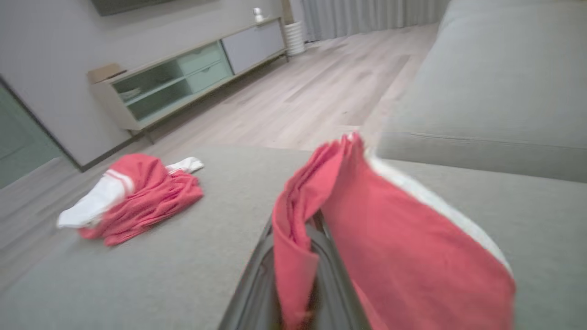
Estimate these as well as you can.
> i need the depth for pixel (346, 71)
Around 191.0 cm.
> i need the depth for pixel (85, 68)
Around 154.7 cm.
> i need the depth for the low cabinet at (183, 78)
Around 181.7 cm.
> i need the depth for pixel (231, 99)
Around 212.4 cm.
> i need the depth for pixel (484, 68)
Around 46.2 cm.
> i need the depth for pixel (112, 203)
Around 32.5 cm.
